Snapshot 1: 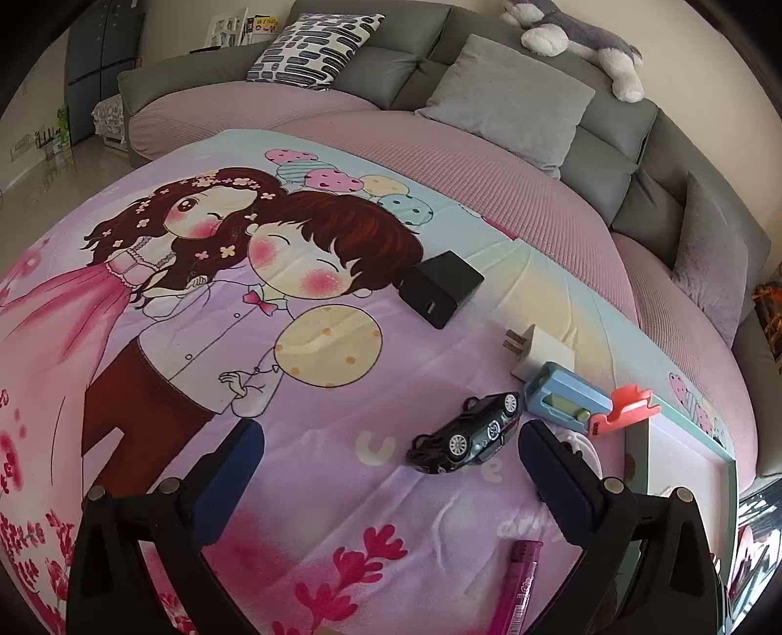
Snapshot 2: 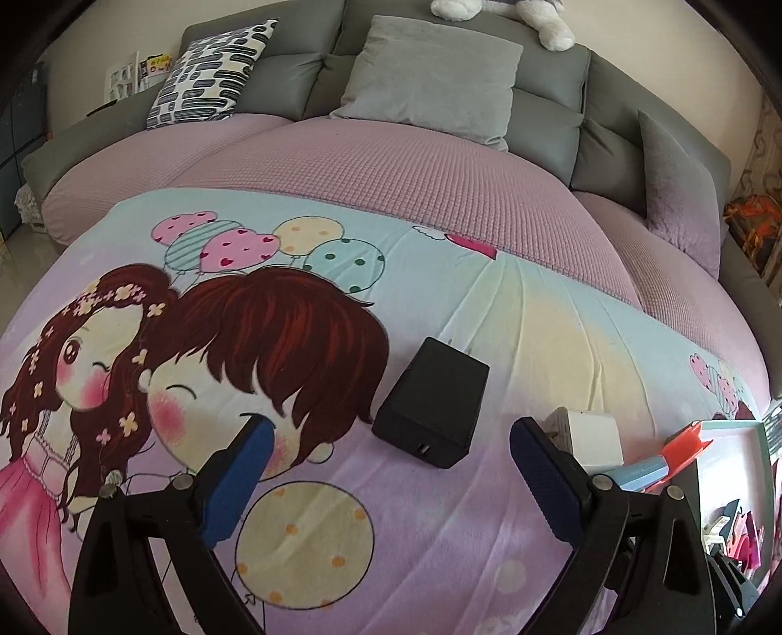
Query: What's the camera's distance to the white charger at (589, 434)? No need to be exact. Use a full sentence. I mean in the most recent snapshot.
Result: Relative to the camera, the white charger at (589, 434) sits at a depth of 0.13 m.
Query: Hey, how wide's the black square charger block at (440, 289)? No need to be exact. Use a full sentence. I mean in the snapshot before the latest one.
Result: To grasp the black square charger block at (440, 289), the gripper must open about 0.04 m.
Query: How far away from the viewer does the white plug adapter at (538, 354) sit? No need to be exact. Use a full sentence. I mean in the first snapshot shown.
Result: Seen from the camera, the white plug adapter at (538, 354) lies at a depth of 0.19 m.
